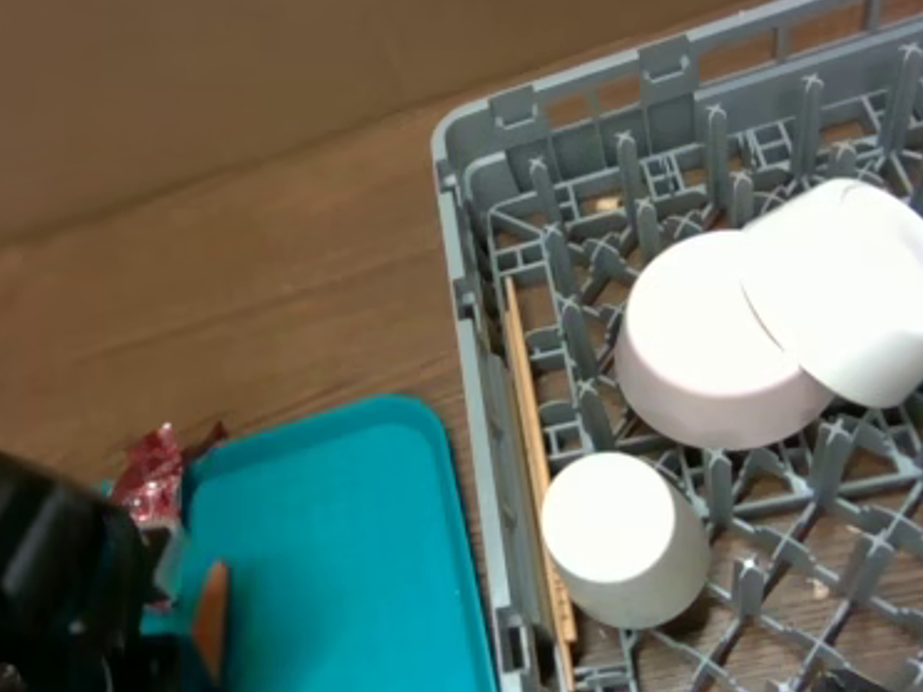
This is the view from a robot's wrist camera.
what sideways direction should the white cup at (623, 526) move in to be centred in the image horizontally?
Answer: Left.
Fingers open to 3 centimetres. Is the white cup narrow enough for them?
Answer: No.
